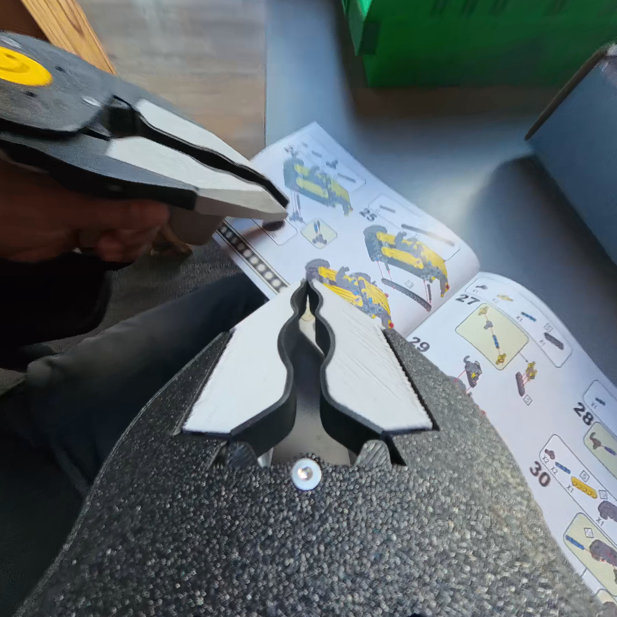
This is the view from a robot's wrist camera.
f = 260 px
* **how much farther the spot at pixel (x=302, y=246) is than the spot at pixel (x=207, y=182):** 1.6in
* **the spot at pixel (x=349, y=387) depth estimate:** 2.9in
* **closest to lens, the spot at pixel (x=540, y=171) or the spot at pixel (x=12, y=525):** The spot at pixel (x=12, y=525)
